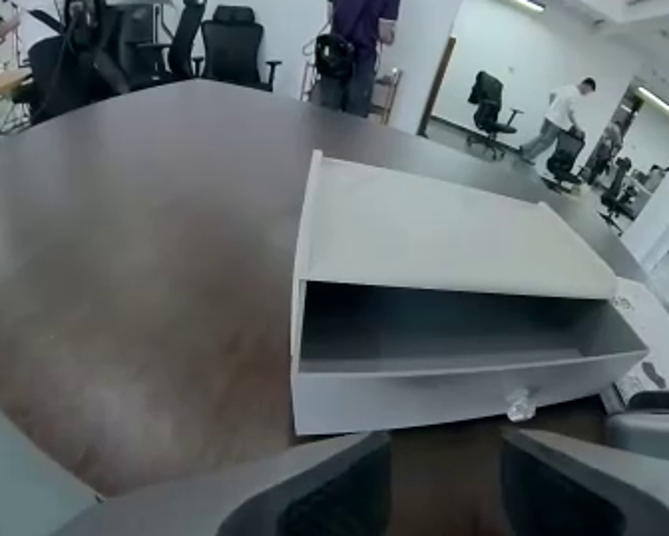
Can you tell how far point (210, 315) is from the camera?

about 21.1 cm

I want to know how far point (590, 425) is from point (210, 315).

about 28.4 cm

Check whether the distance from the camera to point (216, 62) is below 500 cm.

yes

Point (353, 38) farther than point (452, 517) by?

about 144.4 cm

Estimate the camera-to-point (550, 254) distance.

about 19.0 cm

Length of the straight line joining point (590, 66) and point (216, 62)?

about 479.4 cm

